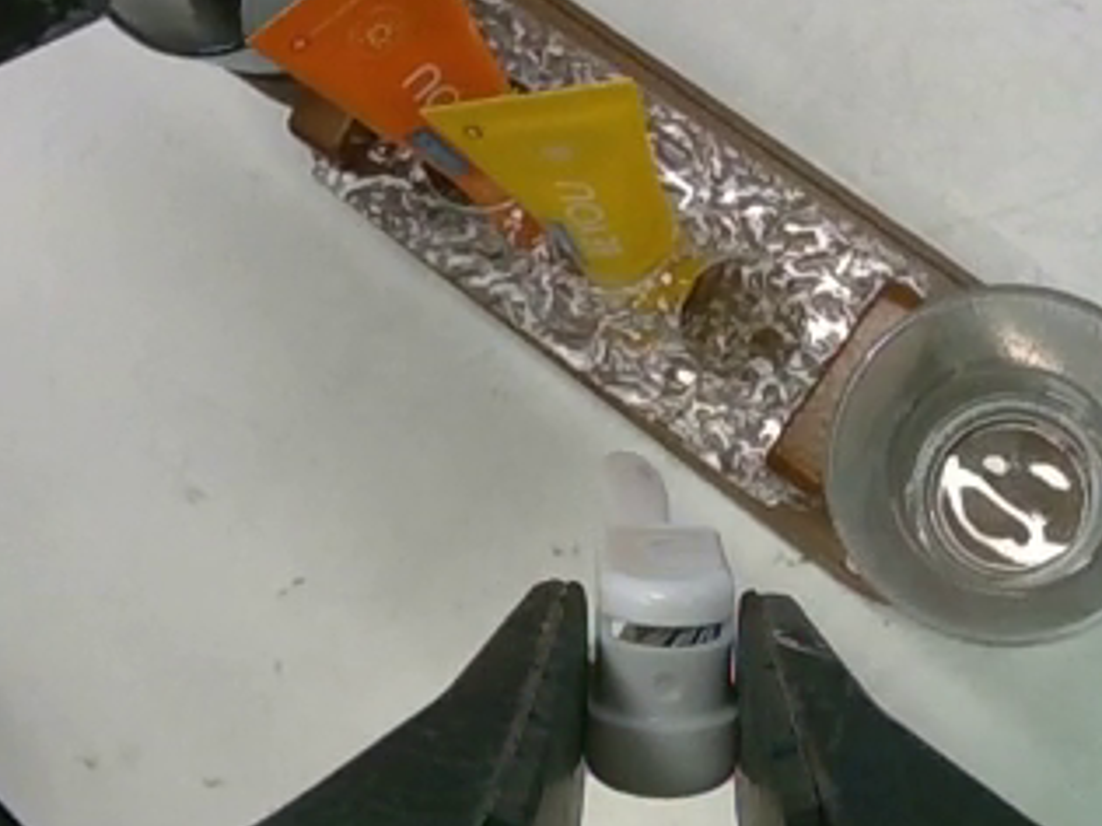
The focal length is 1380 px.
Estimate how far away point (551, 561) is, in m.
0.479
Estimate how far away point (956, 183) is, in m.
0.458
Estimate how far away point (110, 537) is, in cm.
51.7
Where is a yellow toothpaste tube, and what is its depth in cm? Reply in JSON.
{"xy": [571, 155], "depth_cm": 31.2}
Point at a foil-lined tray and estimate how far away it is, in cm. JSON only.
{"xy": [711, 376], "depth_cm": 37.6}
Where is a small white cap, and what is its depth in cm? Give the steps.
Location: (666, 719)
Edge pixels: (599, 624), (732, 624)
Size in the image = 732 - 599 = 133 px
Real size ~ 1.3 cm
Depth = focal length * real size / size in the image = 1380 * 1.3 / 133 = 13.5 cm
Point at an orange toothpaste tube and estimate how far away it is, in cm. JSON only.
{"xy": [386, 43], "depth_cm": 32.7}
